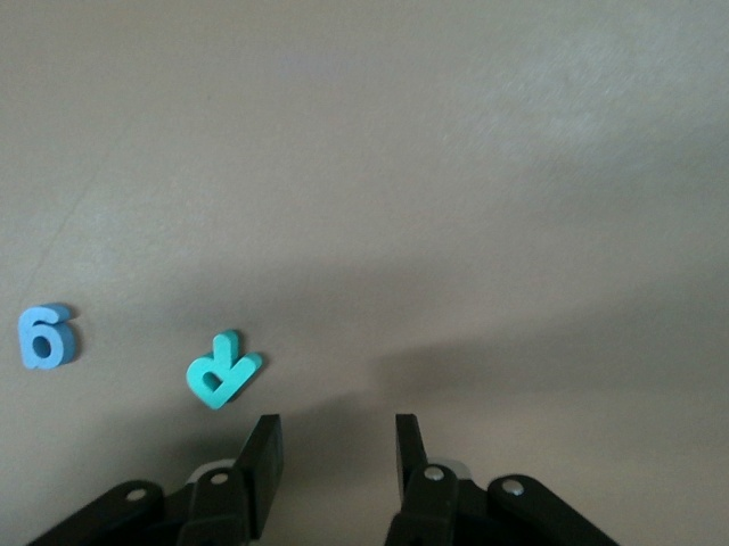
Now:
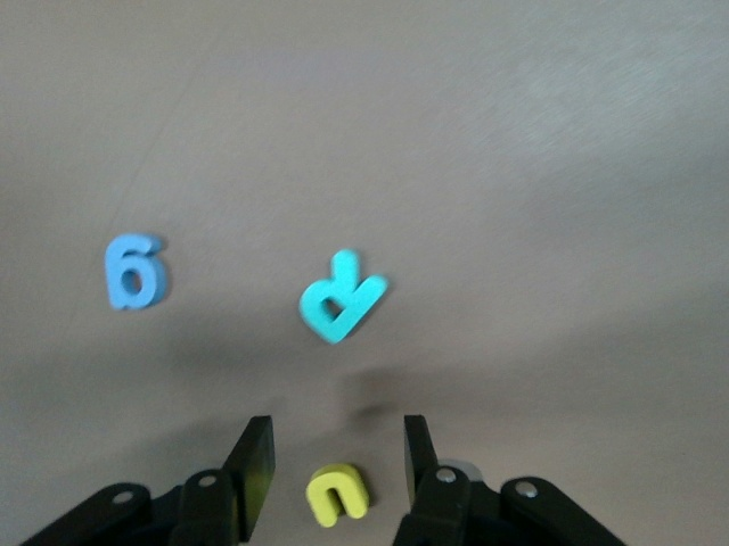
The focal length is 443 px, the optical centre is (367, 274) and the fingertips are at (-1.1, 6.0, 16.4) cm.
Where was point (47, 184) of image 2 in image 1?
out of view
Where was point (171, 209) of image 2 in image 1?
[78, 283]
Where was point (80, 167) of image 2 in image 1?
out of view
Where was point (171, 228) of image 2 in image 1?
[77, 299]
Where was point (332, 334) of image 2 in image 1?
[213, 402]
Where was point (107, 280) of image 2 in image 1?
[20, 344]
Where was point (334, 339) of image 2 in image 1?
[215, 406]
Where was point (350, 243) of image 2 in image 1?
[233, 323]
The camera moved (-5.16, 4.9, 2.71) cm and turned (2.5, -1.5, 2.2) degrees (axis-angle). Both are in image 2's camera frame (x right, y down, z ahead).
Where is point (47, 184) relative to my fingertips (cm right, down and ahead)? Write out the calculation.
In image 1: out of view, so can't triangulate
Estimated depth: about 20.2 cm
Right of the camera: about -14.8 cm
Down from the camera: about -4.2 cm
Offset = (right, down, depth) - fingertips = (-14.8, -4.2, 20.2) - (-1.1, 6.0, 16.4) = (-13.7, -10.2, 3.8) cm
If I closed now, would that point be between the fingertips? no
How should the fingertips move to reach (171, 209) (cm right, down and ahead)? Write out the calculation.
In image 1: (78, 283)
Lens distortion: small
Corrected for the turn = (78, 283) rotated by (-2.5, 1.5, -2.2) degrees = (95, 313)
Disparity in y = 313 - 209 = 104 px
Pixels from centre = 313 - 274 = 39 px
Depth = (focal length * move down - pixels from centre * move ahead) / disparity = (443 * 4.9 - 39 * 2.71) / 104 = (2170.7 - 105.69) / 104 = 2065.01 / 104 = 19.9 cm
Right of the camera = (x - centre x) * depth / focal length = (171 - 367) * 19.9 / 443 = -8.8 cm
Down from the camera = (y - centre y) * depth / focal length = (209 - 274) * 19.9 / 443 = -2.9 cm
Offset = (right, down, depth) - fingertips = (-8.8, -2.9, 19.9) - (-1.1, 6.0, 16.4) = (-7.7, -8.9, 3.5) cm
If I closed now, would that point be between the fingertips? no
